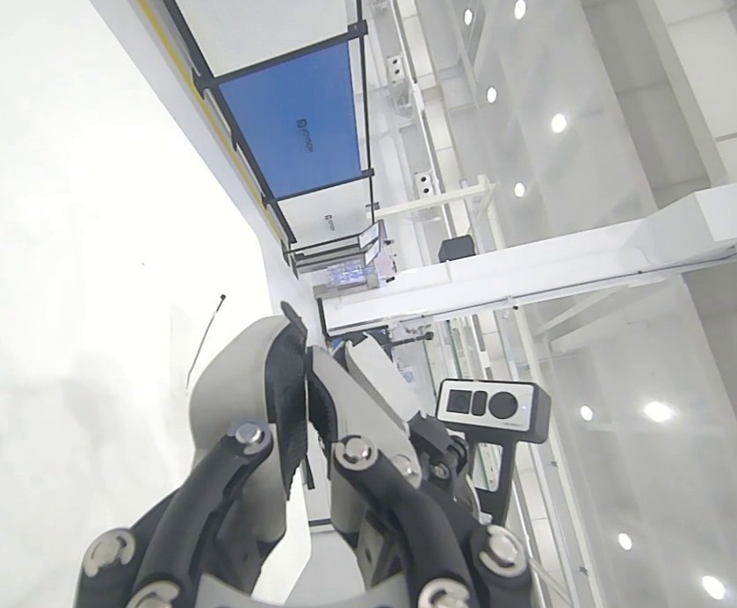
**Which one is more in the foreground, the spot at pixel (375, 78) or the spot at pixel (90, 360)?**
The spot at pixel (90, 360).

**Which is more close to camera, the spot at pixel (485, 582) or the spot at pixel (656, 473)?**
The spot at pixel (485, 582).

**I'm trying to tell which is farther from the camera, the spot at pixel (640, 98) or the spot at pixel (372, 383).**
The spot at pixel (640, 98).

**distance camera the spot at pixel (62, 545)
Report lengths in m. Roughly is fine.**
0.17 meters.

